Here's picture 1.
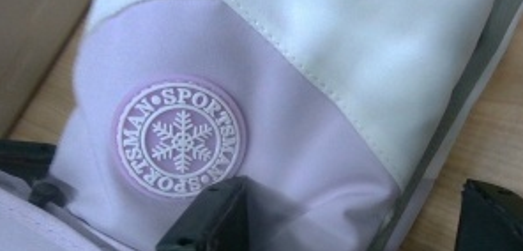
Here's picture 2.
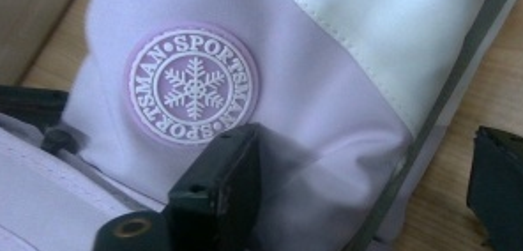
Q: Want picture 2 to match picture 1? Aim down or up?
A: up
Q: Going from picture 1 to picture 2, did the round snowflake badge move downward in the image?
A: no
